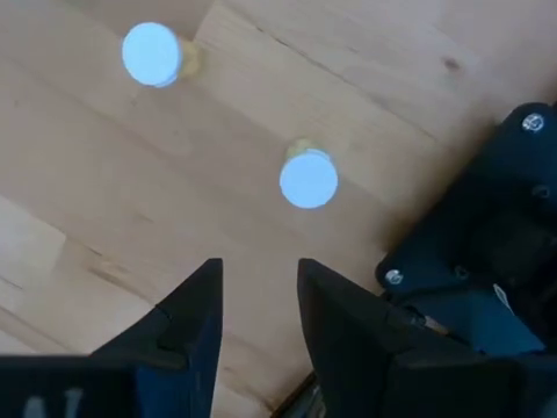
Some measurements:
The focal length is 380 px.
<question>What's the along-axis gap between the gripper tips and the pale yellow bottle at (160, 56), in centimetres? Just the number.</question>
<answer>8.5</answer>
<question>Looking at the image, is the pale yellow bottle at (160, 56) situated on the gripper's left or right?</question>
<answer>left</answer>
